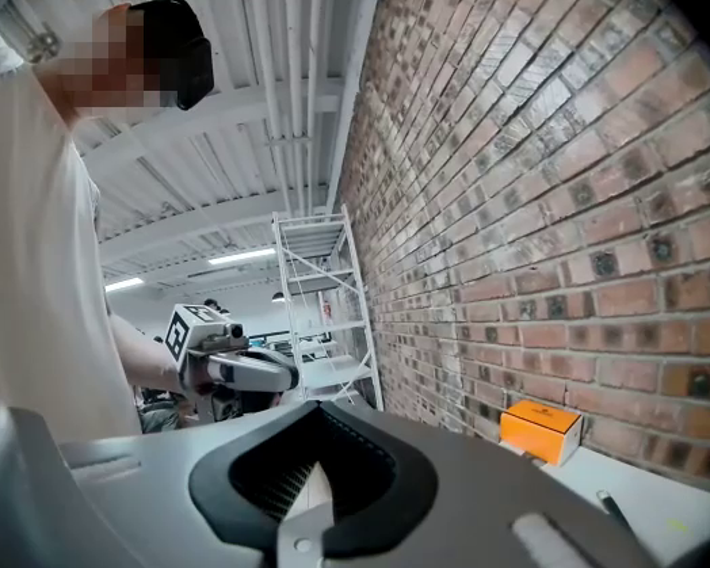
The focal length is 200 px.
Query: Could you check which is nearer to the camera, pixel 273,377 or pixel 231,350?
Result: pixel 273,377
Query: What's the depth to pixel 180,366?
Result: 185 millimeters
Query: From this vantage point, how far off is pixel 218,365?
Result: 192 millimeters
